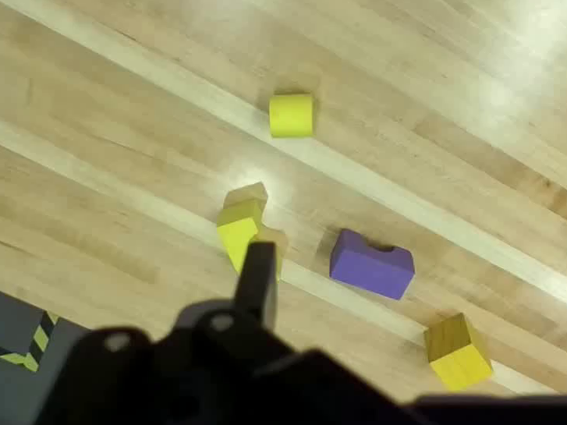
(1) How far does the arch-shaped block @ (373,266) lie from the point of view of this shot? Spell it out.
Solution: fifty-five centimetres
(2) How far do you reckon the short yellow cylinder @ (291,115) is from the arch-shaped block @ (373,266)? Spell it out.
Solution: seventeen centimetres
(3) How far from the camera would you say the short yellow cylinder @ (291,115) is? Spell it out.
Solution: forty-eight centimetres
